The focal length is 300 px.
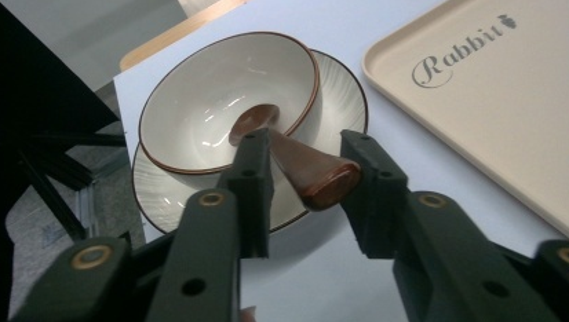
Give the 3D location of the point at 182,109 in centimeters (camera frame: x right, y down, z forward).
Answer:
(-7.3, -3.7, 21.5)

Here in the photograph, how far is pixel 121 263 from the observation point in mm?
58

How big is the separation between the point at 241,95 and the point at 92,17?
5.611ft

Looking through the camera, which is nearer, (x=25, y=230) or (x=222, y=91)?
(x=222, y=91)

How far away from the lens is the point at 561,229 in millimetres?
151

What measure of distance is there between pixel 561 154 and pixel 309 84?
0.503 ft

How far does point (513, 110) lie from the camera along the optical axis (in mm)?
198

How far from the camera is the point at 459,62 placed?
0.23 meters

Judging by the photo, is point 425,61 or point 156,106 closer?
point 156,106

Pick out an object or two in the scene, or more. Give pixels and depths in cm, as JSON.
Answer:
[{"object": "spoon", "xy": [317, 178], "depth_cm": 8.8}]

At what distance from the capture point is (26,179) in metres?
1.12

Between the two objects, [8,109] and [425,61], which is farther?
[8,109]

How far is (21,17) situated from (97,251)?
187.0 cm

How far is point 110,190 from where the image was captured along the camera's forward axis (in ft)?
4.24

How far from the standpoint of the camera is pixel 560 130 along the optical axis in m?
0.18

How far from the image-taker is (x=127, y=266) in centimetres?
6.0

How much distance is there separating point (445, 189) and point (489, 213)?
2.6cm

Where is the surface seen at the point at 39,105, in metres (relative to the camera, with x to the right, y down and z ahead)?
(-0.902, -0.206, 1.095)
